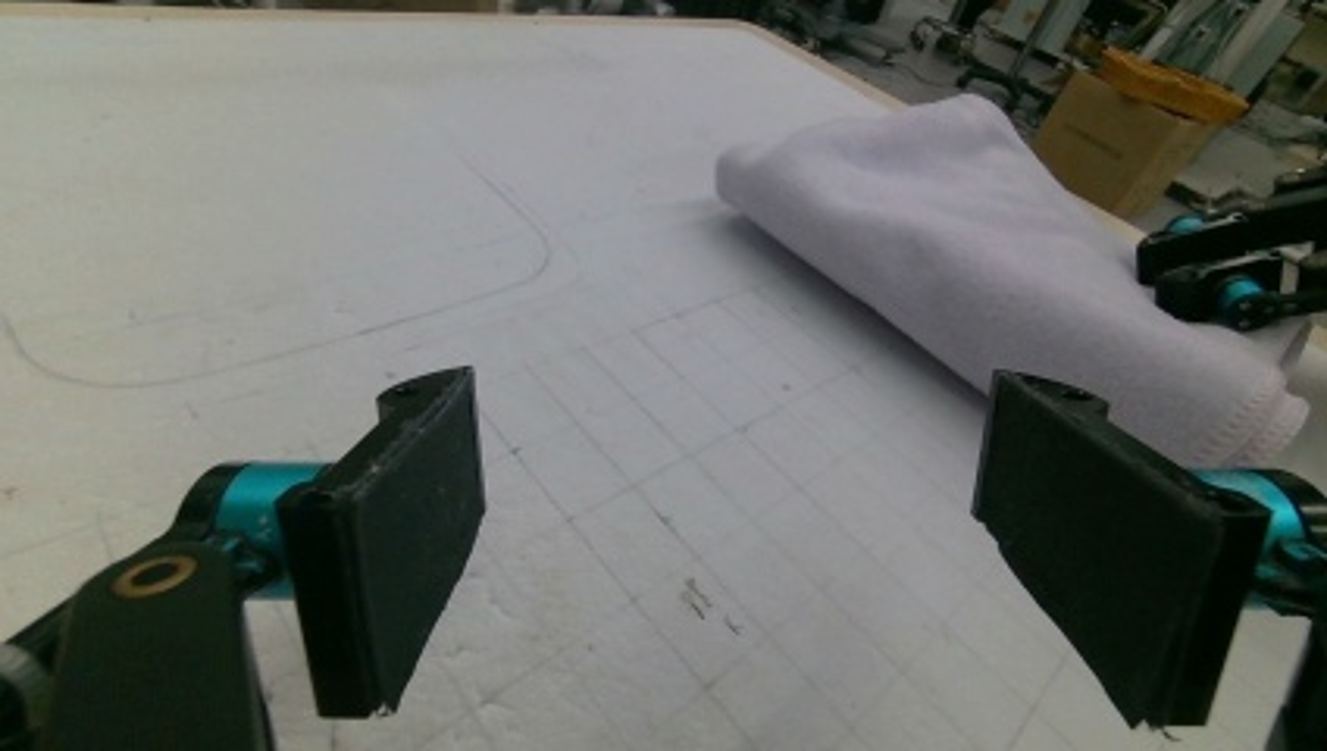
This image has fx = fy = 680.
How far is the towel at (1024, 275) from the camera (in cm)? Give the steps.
Real span ≈ 18.2 cm
Edges: (816, 126), (1274, 453)
Span in the image = √((1274 - 816)² + (453 - 126)²) = 563 px
Depth = focal length × real span / span in the image = 680 × 18.2 / 563 = 22.0 cm
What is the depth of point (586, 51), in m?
0.407
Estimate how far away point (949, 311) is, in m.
0.219
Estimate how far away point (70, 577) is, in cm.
11.9
